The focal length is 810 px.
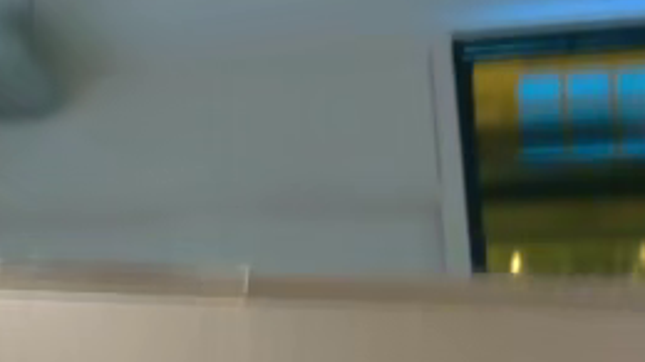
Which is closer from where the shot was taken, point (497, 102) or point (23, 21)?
point (23, 21)

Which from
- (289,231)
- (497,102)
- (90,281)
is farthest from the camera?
(497,102)

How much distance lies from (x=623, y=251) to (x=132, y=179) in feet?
5.212

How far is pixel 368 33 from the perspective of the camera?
2.839 m

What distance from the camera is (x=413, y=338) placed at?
2.726ft

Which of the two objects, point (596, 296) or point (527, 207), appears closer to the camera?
point (596, 296)

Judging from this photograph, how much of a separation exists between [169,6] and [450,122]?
3.323 ft

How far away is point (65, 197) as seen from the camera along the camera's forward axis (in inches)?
106.13

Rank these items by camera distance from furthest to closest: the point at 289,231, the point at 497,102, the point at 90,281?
the point at 497,102 > the point at 289,231 > the point at 90,281

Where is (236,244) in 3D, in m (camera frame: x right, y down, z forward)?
(-0.284, 0.206, 2.607)

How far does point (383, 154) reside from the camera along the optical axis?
2704 millimetres

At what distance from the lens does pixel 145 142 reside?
9.028 feet

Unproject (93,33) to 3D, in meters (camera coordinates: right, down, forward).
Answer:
(-0.815, -0.524, 2.783)

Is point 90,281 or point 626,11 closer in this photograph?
point 90,281

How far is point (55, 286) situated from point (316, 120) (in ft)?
6.428

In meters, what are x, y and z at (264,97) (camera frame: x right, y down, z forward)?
(-0.209, -0.286, 2.796)

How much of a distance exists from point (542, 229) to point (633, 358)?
6.209 ft

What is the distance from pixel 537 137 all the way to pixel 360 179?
601mm

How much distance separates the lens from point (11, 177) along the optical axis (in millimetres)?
2734

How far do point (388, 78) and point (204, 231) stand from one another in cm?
81.3

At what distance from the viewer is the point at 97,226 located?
2650mm

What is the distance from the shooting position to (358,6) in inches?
108.39

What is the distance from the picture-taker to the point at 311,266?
8.437 ft
